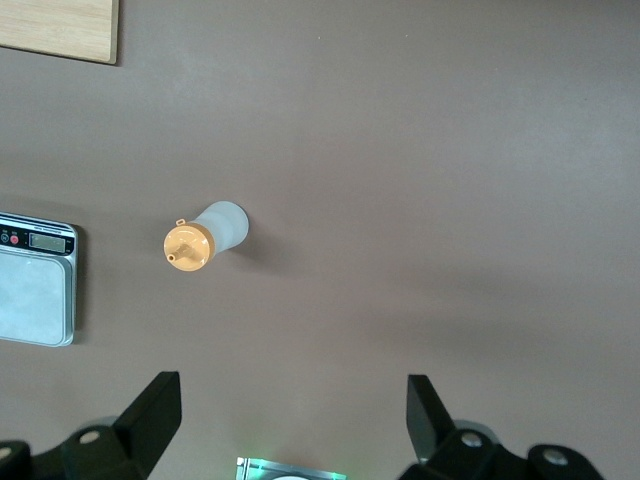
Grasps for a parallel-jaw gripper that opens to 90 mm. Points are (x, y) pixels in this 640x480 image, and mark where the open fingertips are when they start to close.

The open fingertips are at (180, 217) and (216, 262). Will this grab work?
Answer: Yes

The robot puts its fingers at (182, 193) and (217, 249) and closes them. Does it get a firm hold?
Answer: No

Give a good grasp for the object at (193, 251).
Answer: [[179, 214], [215, 268]]

